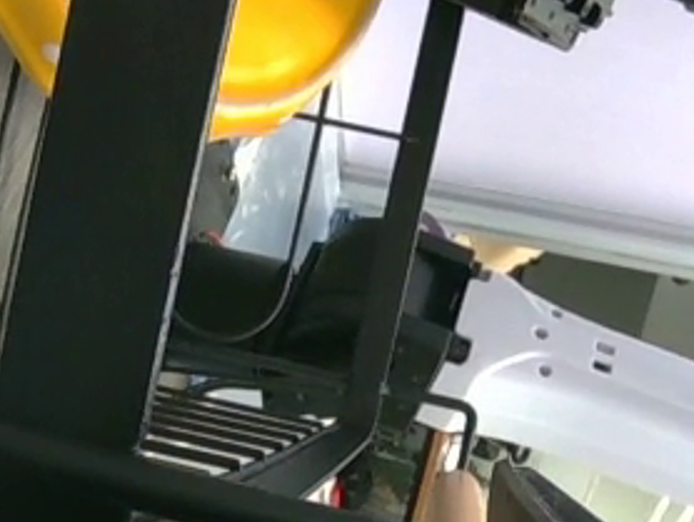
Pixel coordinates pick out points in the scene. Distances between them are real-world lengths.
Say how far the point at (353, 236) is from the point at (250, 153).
16.1 centimeters
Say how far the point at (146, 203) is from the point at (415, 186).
30.1 centimeters
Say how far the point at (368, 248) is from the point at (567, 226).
37.9 centimeters
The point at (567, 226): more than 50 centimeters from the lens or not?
yes
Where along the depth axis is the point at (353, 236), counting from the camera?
43.5 centimeters
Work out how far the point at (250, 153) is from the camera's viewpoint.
57.6 centimeters
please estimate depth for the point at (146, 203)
8.8 centimeters
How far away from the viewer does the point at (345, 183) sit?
82.0 centimeters
